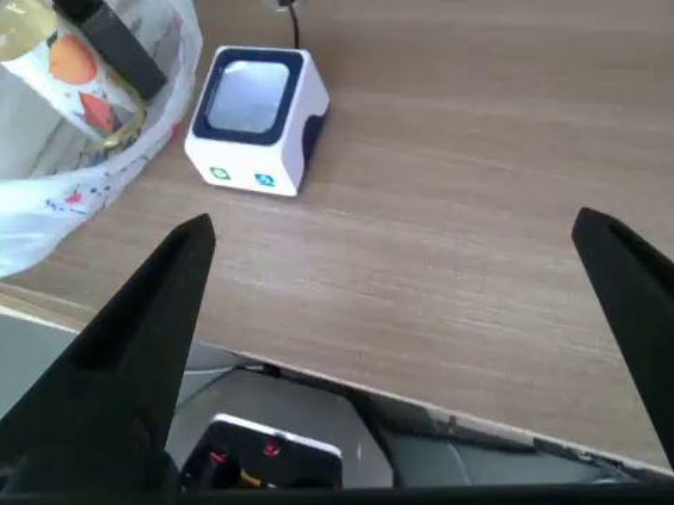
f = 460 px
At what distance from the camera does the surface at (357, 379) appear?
It's 13.7 in away.
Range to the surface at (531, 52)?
Roughly 17.3 in from the viewpoint.
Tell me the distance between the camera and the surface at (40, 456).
I'd say 2.4 in.
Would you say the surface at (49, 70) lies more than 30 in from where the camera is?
nope
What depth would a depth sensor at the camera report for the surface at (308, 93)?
Depth: 15.9 in.
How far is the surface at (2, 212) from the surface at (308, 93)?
Estimated: 11.4 in.
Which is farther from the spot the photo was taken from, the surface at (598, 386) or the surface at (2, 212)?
The surface at (2, 212) is the farther one.
